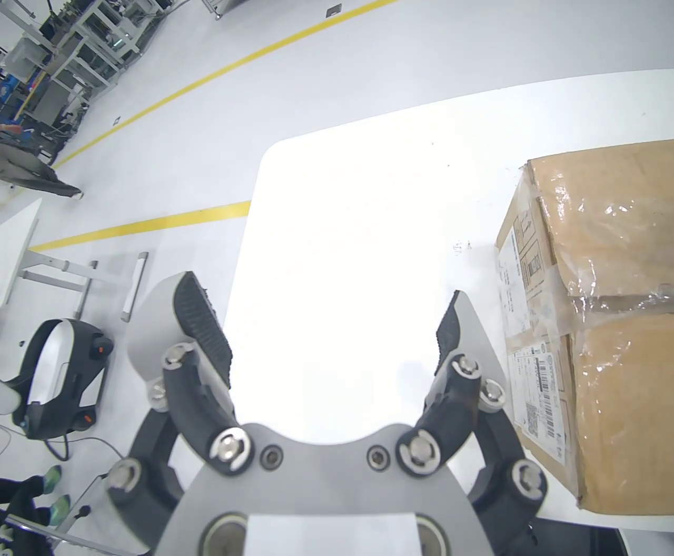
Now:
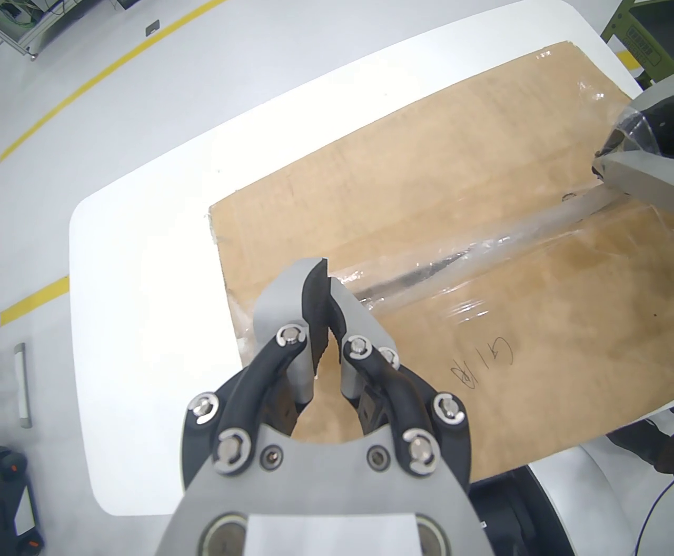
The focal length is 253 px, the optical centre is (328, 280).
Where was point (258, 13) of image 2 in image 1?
[443, 12]
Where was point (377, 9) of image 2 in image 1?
[574, 33]
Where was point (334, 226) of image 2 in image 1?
out of view
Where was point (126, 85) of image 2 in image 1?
[297, 58]
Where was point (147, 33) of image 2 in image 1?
[328, 15]
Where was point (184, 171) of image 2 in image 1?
[393, 135]
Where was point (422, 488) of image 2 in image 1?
on the gripper
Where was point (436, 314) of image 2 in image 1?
out of view
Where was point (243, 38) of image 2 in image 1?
[422, 34]
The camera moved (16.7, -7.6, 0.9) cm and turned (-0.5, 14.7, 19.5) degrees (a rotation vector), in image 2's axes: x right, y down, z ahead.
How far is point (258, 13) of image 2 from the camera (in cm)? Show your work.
In image 1: (443, 12)
Lens distortion: too large to triangulate
Depth by eye ≈ 129.6 cm
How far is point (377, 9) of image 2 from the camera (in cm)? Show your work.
In image 1: (574, 33)
Lens distortion: too large to triangulate
Depth by eye ≈ 112.8 cm
